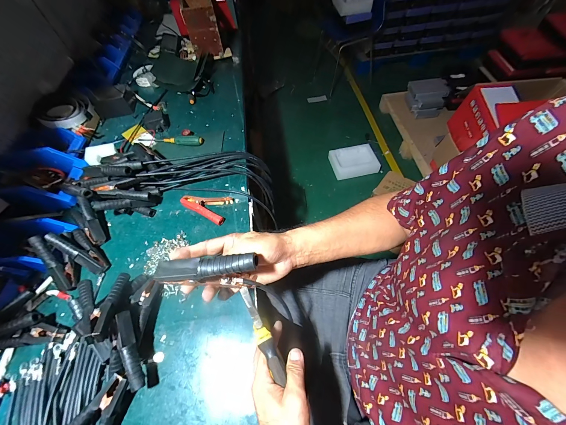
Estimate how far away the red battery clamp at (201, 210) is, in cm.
66.0
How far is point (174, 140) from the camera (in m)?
0.798
